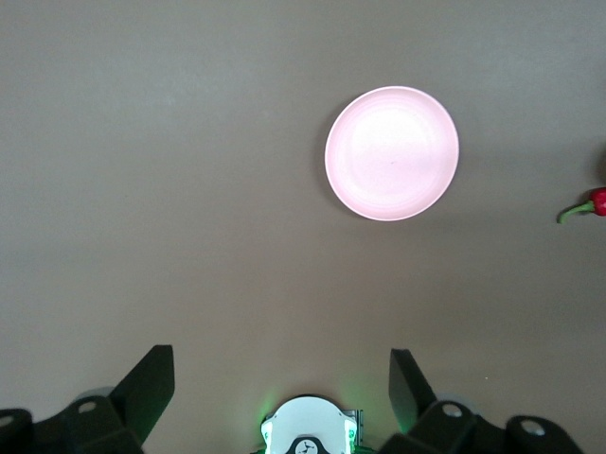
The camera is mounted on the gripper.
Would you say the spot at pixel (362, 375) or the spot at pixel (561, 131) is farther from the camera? spot at pixel (362, 375)
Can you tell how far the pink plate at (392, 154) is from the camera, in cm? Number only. 56.6
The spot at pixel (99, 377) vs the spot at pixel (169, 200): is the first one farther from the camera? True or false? True.
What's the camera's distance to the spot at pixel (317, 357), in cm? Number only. 68.6
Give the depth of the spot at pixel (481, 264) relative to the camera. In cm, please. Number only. 62.5
